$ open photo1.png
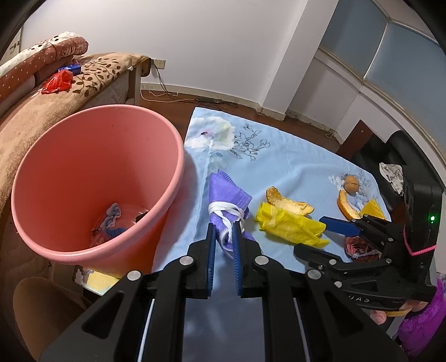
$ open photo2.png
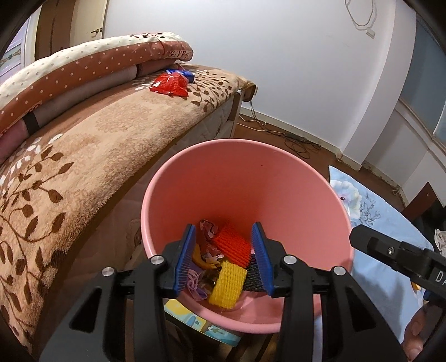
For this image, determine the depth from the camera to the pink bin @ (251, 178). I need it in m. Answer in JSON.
{"result_m": 0.260}

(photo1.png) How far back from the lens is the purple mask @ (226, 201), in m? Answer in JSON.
{"result_m": 0.153}

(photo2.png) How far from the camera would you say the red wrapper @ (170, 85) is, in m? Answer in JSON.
{"result_m": 0.347}

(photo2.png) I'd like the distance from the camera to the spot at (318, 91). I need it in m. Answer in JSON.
{"result_m": 1.190}

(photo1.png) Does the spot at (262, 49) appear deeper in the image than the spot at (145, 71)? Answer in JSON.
{"result": true}

